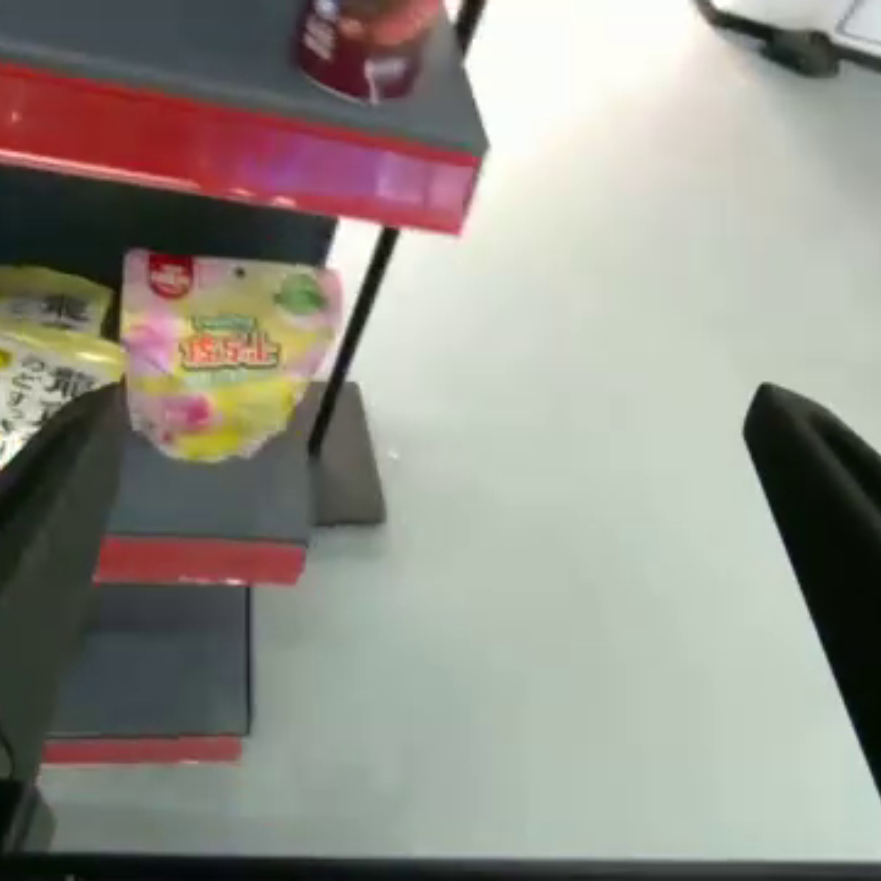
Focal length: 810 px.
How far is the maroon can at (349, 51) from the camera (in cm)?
38.3
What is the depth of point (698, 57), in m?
2.794
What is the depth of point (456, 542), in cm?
146.1
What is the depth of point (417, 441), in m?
1.551
